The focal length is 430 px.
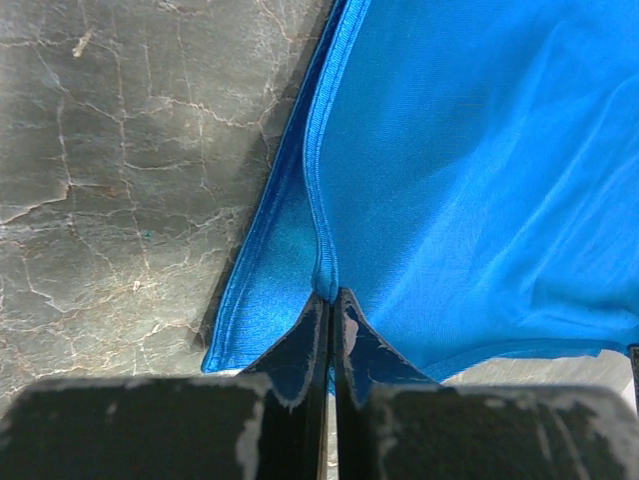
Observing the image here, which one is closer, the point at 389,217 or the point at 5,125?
the point at 5,125

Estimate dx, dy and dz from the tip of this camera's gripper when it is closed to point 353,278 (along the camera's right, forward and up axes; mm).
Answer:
(11, 45, 2)

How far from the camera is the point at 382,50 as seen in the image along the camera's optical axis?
150 millimetres

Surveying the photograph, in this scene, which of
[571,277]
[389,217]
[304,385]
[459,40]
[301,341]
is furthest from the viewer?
[571,277]

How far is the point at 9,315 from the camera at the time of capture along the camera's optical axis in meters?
0.127

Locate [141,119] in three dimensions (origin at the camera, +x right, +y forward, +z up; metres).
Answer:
(-0.049, 0.121, 0.033)

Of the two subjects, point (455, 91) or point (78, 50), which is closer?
point (78, 50)

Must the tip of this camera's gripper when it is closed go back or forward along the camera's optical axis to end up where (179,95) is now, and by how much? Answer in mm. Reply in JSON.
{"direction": "back", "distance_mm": 26}

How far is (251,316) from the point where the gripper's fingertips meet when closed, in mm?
40

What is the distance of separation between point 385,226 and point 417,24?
8.1cm

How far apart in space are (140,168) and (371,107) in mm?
83

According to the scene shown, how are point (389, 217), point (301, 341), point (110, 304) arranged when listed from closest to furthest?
point (301, 341), point (110, 304), point (389, 217)

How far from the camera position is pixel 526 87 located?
0.199m

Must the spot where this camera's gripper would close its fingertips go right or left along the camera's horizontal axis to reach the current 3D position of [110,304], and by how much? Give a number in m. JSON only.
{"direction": "left", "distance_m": 0.072}

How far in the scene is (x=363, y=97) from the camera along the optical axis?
0.155m

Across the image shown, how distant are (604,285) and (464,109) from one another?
0.923 feet

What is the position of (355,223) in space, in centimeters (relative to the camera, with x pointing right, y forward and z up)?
(1.5, 18.0, 0.7)

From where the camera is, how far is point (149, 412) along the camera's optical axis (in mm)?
33

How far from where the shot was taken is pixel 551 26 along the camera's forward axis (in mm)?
188

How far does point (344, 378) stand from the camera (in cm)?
7.5

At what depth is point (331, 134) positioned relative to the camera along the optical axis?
0.155 m

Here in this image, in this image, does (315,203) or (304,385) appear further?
(315,203)

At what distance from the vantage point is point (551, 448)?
0.030m

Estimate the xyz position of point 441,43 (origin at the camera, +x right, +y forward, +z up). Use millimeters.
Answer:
(47, 162, 75)

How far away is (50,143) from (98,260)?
3.7cm

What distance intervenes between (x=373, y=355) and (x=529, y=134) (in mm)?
180

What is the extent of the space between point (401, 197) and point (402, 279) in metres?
0.048
